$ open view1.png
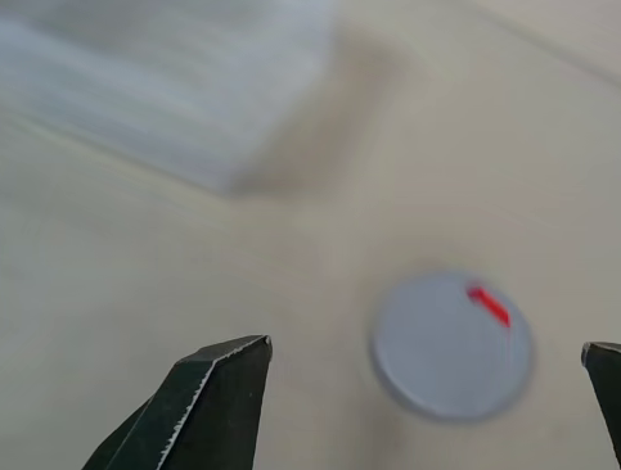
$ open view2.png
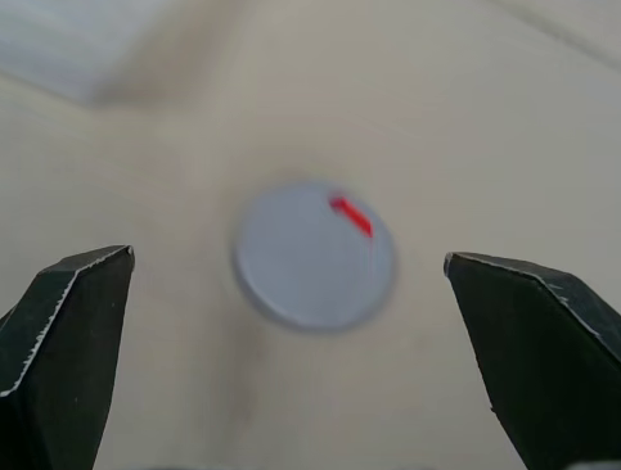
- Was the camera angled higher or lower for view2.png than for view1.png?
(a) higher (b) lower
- (b)
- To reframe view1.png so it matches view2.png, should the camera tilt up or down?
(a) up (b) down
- (b)
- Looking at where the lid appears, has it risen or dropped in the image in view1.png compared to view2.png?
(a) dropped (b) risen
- (a)
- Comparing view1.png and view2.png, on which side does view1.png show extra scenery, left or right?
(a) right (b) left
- (b)
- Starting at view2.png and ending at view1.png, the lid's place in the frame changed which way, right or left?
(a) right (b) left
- (a)
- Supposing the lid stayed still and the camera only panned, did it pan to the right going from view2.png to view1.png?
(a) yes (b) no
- (b)
